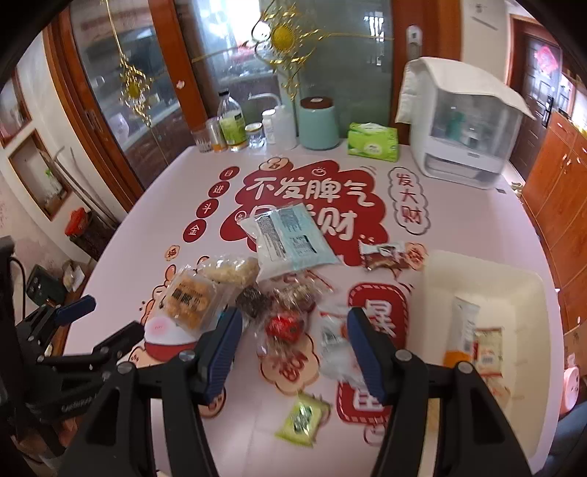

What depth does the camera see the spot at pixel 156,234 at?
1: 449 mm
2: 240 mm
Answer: 1
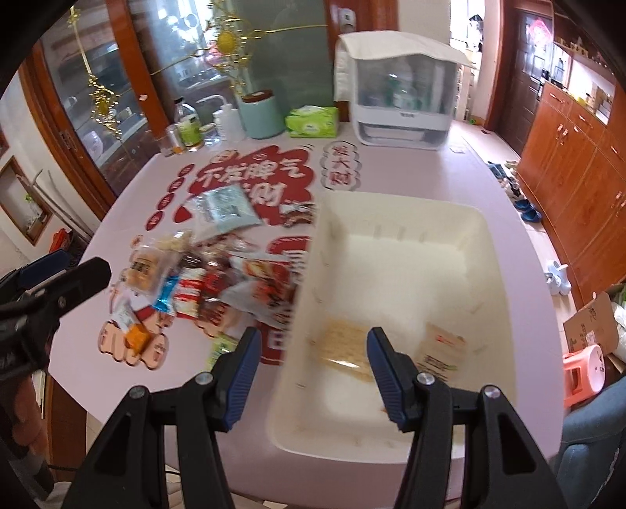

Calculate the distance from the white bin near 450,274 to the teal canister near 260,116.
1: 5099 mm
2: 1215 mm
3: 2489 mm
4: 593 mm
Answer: 4
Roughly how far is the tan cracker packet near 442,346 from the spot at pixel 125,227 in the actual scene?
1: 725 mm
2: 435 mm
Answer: 1
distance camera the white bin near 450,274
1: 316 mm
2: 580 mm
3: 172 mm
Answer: 1
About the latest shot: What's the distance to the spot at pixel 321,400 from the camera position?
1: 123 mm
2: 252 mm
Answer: 2
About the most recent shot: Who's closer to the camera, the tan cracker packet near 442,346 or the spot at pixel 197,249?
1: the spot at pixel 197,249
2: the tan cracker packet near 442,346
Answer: 2
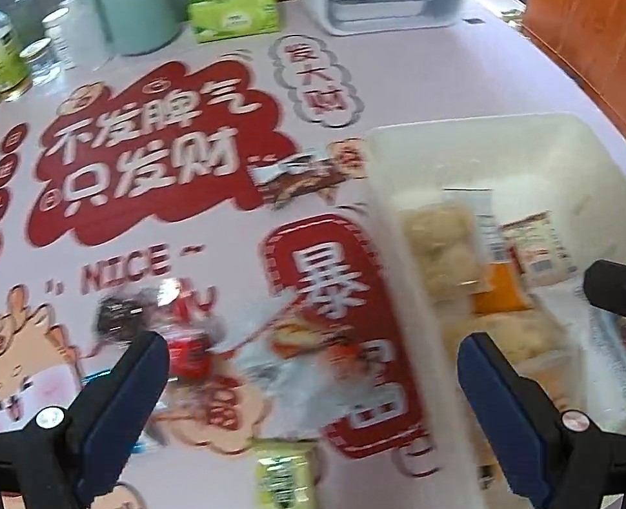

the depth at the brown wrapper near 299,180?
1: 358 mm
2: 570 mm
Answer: 1
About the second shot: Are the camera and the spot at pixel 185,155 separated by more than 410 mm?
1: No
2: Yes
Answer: 2
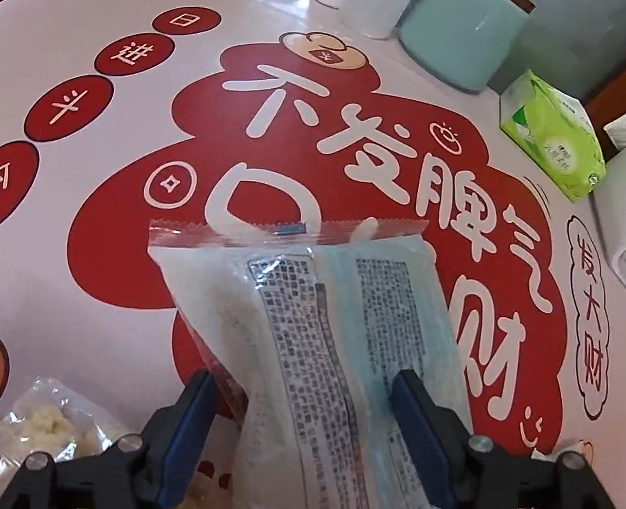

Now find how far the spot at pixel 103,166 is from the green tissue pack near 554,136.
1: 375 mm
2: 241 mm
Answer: 1
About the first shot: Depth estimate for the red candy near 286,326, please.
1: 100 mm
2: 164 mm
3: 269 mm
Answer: 3
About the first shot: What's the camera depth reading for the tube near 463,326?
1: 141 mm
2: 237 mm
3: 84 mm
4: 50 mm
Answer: 2
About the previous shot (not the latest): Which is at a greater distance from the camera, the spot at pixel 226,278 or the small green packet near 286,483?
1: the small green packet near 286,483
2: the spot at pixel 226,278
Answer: 2
